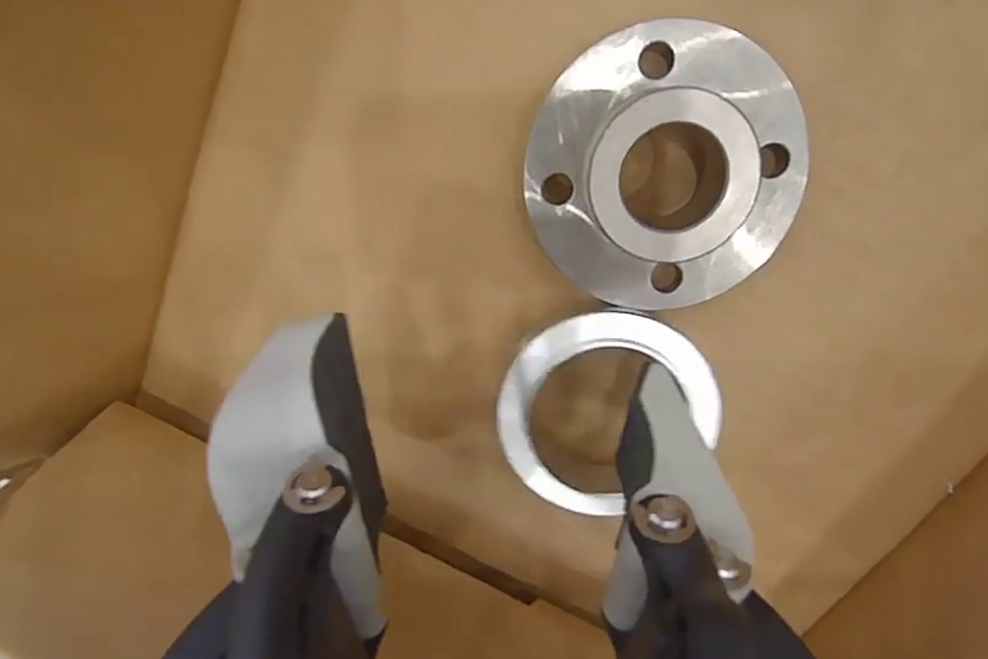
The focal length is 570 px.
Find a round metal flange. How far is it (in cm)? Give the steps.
Position in the image: (569, 171)
Edge pixels: (666, 19), (666, 308)
Span in the image = 308 - 19 = 289 px
True span ≈ 5.6 cm
Depth = focal length * true span / span in the image = 570 * 5.6 / 289 = 11.0 cm
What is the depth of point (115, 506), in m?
0.131
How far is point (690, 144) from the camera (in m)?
0.112
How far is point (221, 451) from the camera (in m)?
0.086
